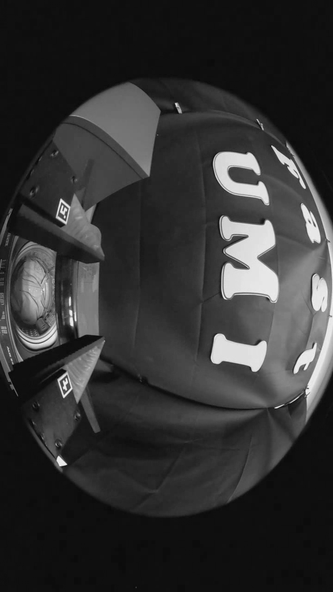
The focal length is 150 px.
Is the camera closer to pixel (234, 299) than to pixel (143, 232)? Yes.
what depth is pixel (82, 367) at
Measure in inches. About 4 inches.
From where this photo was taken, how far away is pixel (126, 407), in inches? Roughly 27 inches.
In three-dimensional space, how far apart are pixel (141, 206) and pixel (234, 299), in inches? Estimated: 26 inches.
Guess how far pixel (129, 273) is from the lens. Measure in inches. I'd say 30 inches.
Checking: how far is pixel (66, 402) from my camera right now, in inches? 2 inches.
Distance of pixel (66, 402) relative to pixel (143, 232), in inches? Straight line: 30 inches.
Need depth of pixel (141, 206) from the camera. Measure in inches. It's 26 inches away.
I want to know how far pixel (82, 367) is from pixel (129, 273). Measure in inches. I'd say 28 inches.
